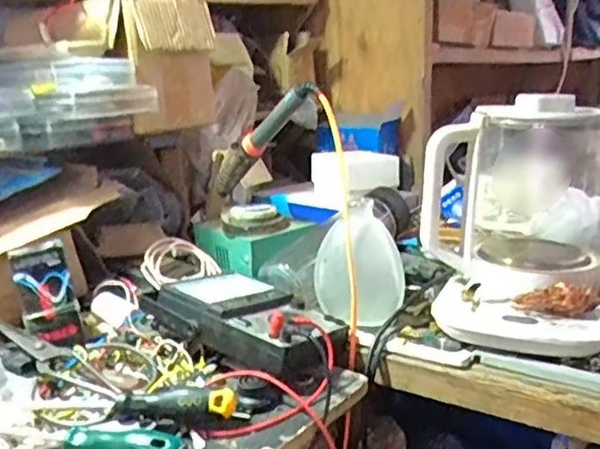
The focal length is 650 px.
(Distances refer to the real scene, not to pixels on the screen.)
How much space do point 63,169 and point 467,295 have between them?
19.45 inches

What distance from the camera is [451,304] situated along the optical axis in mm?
630

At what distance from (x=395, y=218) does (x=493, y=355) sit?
246 mm

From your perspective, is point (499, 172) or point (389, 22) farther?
point (389, 22)

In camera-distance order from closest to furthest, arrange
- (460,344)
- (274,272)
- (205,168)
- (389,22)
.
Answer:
(460,344), (274,272), (205,168), (389,22)

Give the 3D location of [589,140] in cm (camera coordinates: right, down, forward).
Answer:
(29.3, -8.5, 63.9)

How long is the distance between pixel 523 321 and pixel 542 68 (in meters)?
1.191

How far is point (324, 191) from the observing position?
92.9 centimetres

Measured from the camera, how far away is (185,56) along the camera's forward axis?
0.788 m

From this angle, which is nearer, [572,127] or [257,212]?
[572,127]

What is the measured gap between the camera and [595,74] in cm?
187.1

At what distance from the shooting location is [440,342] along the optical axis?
613 mm

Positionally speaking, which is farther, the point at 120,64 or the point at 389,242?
the point at 120,64

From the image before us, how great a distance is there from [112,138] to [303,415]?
404 millimetres

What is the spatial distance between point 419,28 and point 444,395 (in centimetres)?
67.5

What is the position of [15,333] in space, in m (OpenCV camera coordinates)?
(-0.264, 0.102, 0.618)

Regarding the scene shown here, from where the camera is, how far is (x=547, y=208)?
742 millimetres

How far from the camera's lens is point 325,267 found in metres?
0.664

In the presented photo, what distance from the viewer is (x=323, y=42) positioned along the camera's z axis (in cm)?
120.1

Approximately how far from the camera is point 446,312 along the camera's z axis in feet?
2.021

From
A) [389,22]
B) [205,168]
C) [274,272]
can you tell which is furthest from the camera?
[389,22]

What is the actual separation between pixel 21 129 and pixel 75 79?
0.247 feet

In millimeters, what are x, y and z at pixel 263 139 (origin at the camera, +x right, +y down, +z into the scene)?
(-40, -94, 717)
